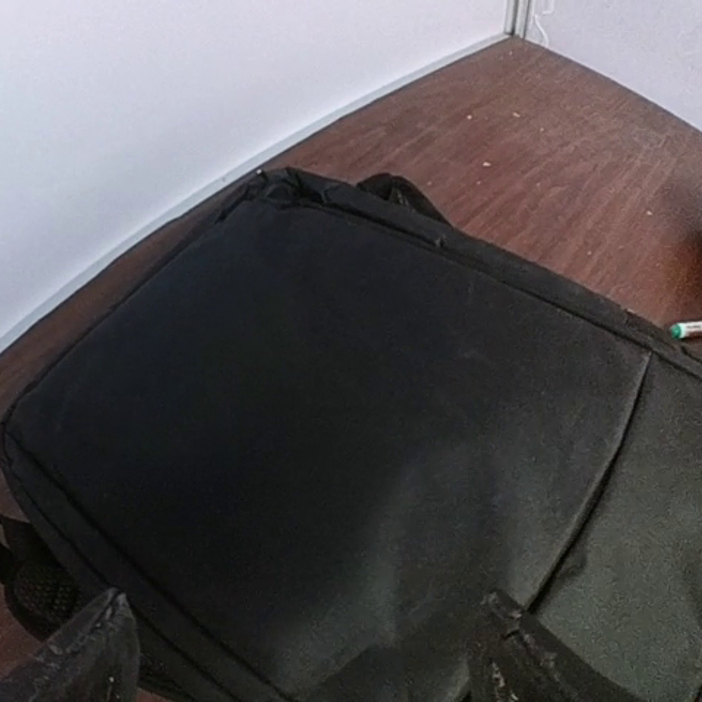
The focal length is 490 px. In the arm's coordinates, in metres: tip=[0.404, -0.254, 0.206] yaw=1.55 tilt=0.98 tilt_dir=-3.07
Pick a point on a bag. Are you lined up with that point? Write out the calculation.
Bag: at (351, 420)
Spot straight below the gripper: (336, 628)
Error right in the image ≈ 0.010 m
Error up in the image ≈ 0.095 m
Image right, in the arm's axes = (cos(yaw), sin(yaw)) = (cos(1.55), sin(1.55)) = (0.021, 1.000)
Image up, in the arm's axes = (-sin(yaw), cos(yaw)) = (-1.000, 0.021)
Move = error right · image right + error up · image up = 0.010 · (0.021, 1.000) + 0.095 · (-1.000, 0.021) = (-0.095, 0.012) m
Goal = tip + move = (0.404, -0.254) + (-0.095, 0.012) = (0.309, -0.242) m
Distance to move = √((-0.095)² + 0.012²) = 0.096 m
Lined up (within 0.02 m)? 0.096 ≥ 0.02, so no
